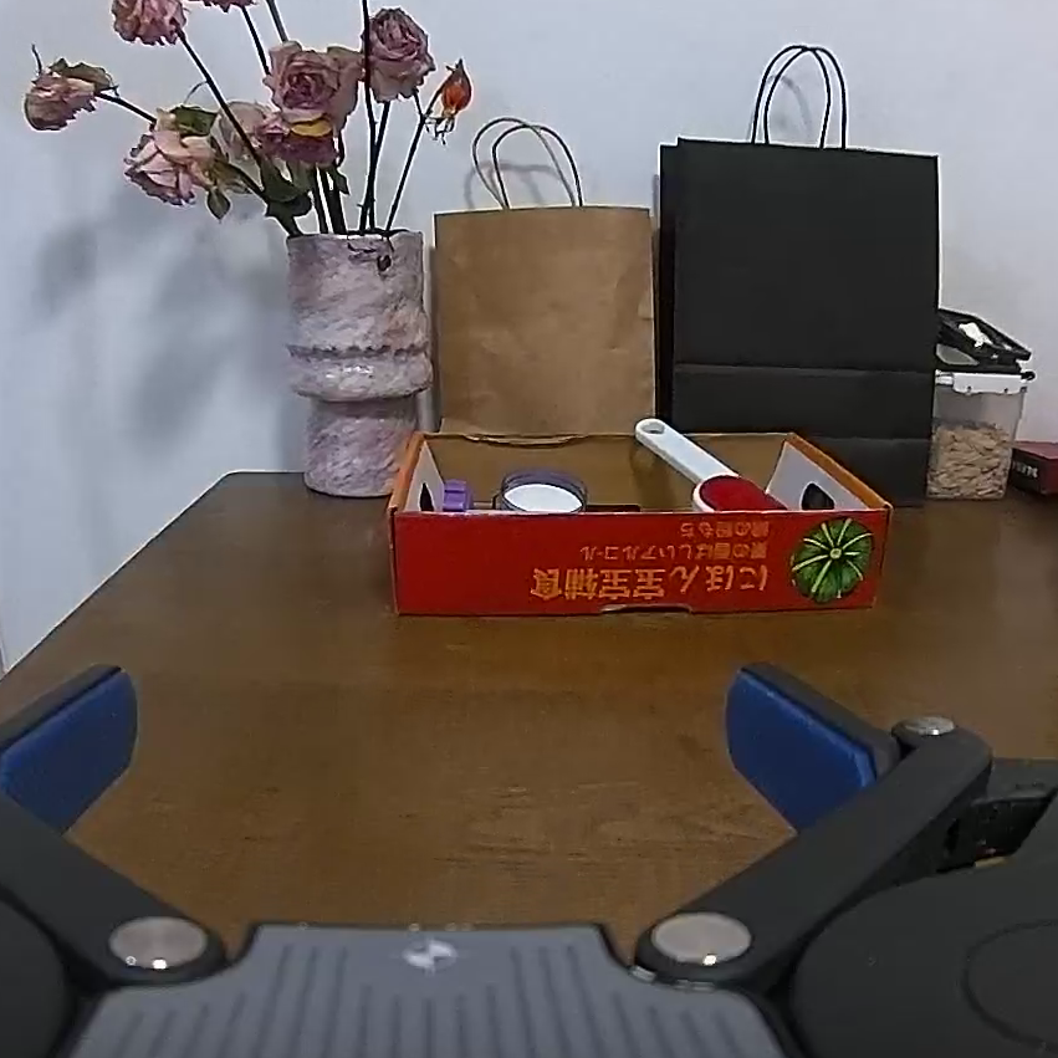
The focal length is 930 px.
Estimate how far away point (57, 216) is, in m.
0.949
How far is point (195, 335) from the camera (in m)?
0.963
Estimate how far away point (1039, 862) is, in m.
0.061
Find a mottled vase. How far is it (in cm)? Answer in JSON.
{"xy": [359, 346], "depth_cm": 81.2}
